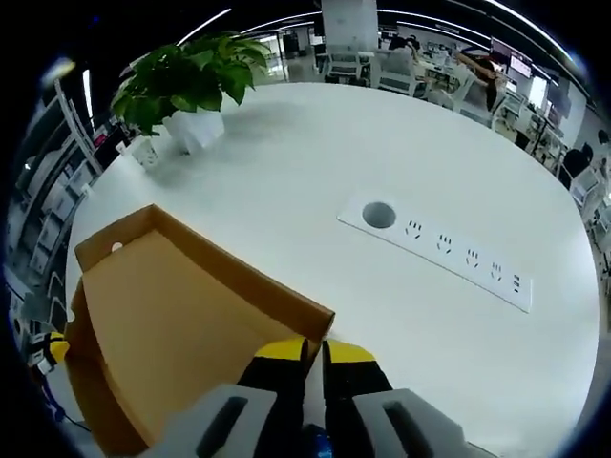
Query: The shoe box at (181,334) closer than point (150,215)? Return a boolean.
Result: true
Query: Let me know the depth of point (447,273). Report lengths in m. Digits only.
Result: 0.185
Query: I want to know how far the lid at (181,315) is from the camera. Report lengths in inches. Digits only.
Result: 6.5
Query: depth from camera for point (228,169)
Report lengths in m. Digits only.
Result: 0.323
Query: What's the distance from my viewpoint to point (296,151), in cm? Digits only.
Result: 32.5
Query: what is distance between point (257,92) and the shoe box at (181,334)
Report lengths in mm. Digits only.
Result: 910
